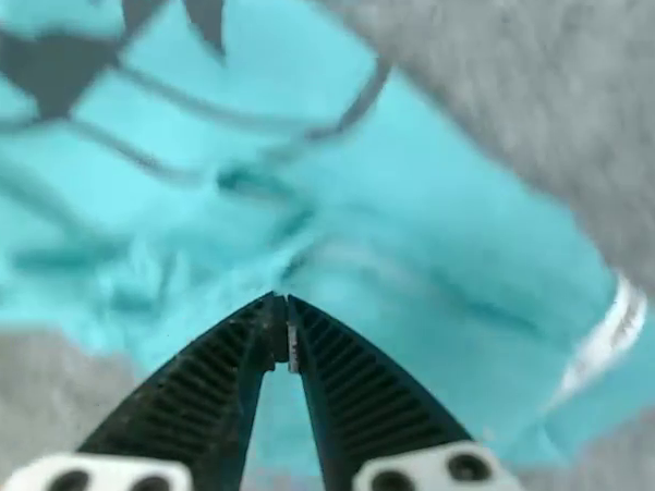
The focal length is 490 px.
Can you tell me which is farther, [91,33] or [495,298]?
[495,298]

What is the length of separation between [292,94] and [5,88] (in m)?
0.08

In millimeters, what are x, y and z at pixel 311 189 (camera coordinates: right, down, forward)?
(-5, -16, 144)

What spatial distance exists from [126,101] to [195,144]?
0.02 metres

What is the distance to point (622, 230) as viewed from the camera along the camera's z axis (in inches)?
6.00

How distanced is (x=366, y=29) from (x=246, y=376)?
8.9 cm

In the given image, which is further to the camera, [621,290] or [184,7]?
[621,290]

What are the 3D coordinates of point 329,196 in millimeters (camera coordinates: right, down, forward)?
(1, -14, 145)

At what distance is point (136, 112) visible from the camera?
138 mm

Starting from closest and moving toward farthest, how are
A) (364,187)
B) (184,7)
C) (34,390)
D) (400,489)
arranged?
(400,489) < (184,7) < (364,187) < (34,390)

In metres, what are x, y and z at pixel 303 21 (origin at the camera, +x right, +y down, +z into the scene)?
(-0.006, -0.056, 0.124)

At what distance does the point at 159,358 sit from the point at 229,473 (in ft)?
0.28

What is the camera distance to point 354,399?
0.313ft

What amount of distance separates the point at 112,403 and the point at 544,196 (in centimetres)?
16.2

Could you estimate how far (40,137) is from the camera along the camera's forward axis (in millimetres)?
141

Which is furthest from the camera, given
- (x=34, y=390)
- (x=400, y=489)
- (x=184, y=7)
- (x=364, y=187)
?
(x=34, y=390)

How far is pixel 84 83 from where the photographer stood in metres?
0.13

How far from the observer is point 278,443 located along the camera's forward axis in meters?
0.19

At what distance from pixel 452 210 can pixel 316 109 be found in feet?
0.16

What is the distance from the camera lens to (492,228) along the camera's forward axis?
14.6cm

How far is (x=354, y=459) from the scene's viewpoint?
0.270ft

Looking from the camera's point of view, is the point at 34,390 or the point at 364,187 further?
the point at 34,390

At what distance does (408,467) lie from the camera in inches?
3.03
